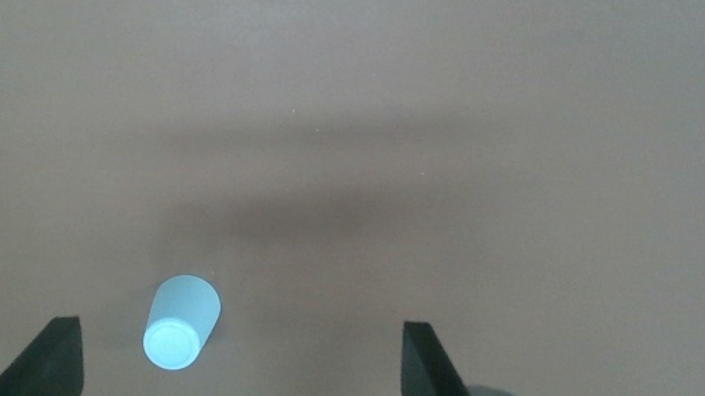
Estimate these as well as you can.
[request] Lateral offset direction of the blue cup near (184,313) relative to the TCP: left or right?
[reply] Left
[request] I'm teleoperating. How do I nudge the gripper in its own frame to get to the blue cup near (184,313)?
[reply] Left 8.5 cm, then down 16.5 cm, then forward 36.8 cm
